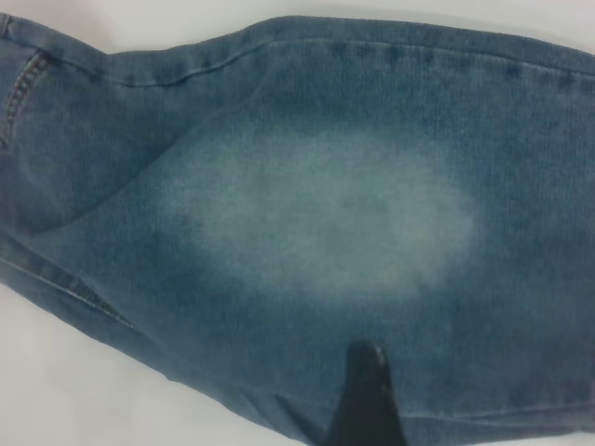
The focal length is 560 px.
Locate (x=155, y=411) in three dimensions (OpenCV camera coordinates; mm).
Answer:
(-89, 120, 372)

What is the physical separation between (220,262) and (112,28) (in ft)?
0.60

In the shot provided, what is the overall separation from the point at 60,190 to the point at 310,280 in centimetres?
16.3

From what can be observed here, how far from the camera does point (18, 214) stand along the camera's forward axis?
362 millimetres

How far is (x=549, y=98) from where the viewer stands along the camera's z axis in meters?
0.29

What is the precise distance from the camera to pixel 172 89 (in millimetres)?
352

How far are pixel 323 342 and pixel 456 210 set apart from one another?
98 mm

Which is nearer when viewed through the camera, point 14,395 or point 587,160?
point 587,160

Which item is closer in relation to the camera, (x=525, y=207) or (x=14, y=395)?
(x=525, y=207)

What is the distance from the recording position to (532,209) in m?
0.29

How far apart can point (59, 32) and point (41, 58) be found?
0.02m

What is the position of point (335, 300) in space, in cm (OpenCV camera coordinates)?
(2.3, 3.9, 30.1)

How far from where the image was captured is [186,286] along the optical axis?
32.2cm

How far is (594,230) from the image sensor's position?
280 millimetres

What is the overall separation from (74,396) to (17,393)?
0.155 feet

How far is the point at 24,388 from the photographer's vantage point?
39.7 cm

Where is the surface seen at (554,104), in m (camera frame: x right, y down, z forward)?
(0.132, -0.063, 0.288)

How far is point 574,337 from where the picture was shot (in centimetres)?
27.9

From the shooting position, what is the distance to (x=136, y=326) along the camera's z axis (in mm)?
343

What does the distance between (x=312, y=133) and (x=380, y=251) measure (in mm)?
74
